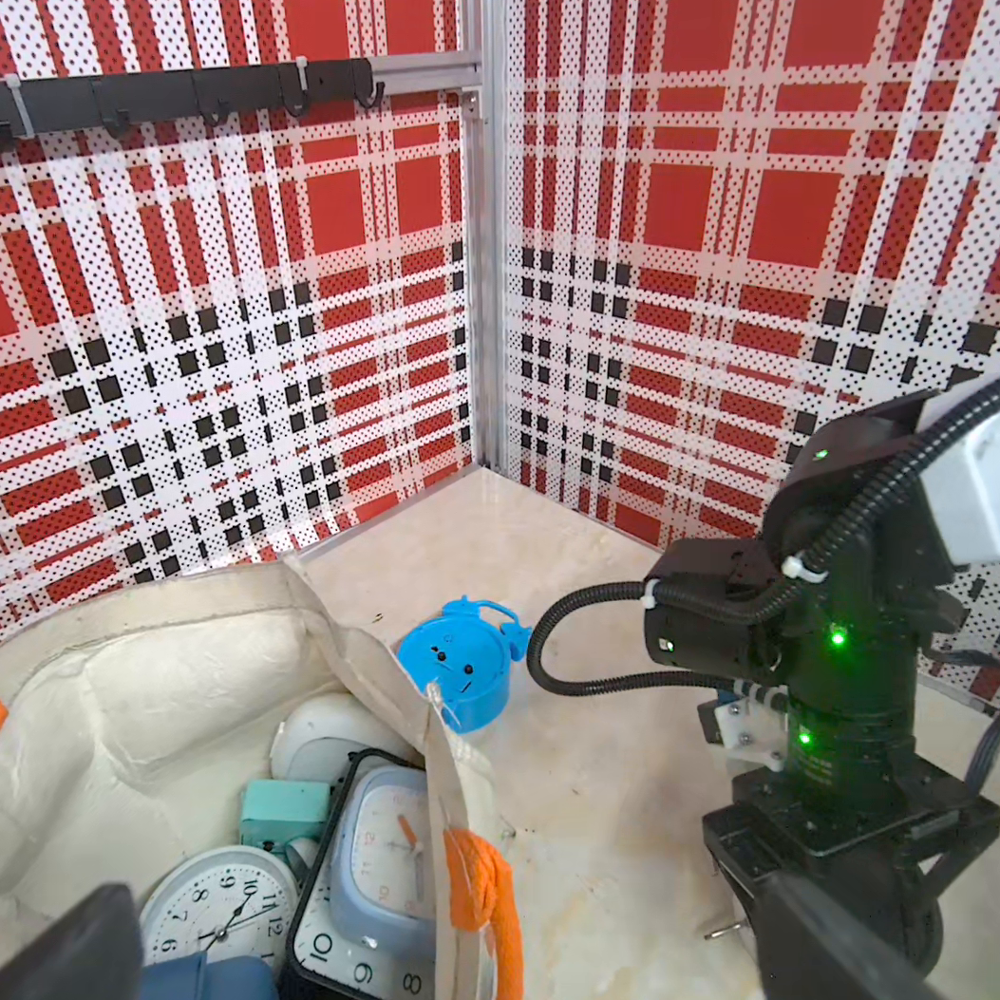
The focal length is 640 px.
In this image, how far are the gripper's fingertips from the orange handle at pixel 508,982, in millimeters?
231 millimeters, roughly.

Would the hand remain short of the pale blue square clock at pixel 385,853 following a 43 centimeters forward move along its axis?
no

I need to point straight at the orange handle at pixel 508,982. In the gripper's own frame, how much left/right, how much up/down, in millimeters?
The alignment correction needed for the orange handle at pixel 508,982 in the gripper's frame is 28 millimeters right and 200 millimeters down.

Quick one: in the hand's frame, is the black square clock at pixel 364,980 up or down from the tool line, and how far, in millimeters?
It's 263 millimeters down in the gripper's frame.

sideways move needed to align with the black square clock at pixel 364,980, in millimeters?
Estimate: 44 millimeters left.

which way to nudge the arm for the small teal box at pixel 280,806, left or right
Going by the photo, left.

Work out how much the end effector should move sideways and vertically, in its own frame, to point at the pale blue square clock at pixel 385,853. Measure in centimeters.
Go 3.5 centimeters left and 22.1 centimeters down.

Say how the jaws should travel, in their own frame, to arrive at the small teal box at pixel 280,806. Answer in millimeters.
It's 116 millimeters left, 263 millimeters down and 266 millimeters forward in the gripper's frame.

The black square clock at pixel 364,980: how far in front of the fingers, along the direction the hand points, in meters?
Something like 0.151 meters.

